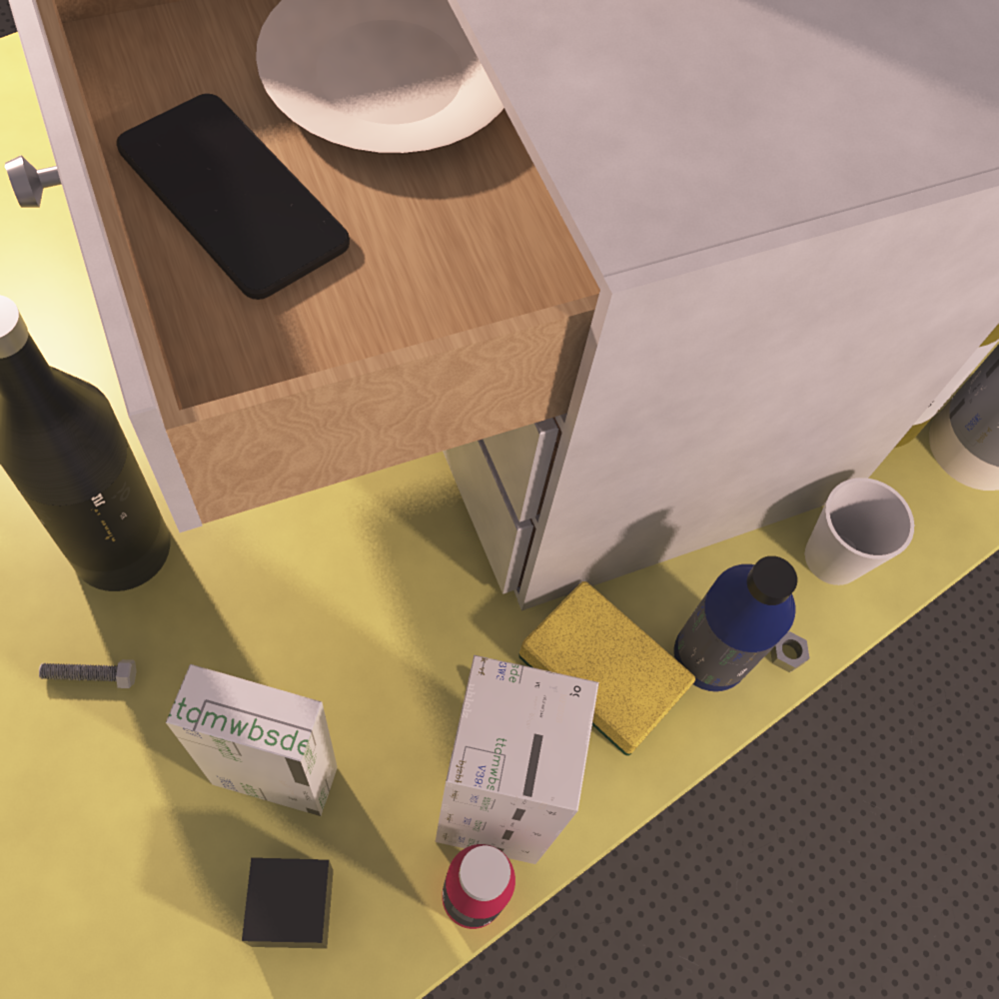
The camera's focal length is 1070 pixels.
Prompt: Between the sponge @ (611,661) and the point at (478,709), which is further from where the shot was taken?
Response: The sponge @ (611,661)

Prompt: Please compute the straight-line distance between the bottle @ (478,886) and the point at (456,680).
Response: 204 millimetres

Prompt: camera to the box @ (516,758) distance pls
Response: 586 millimetres

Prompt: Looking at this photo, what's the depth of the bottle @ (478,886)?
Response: 632 millimetres

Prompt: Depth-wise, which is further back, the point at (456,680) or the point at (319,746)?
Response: The point at (456,680)

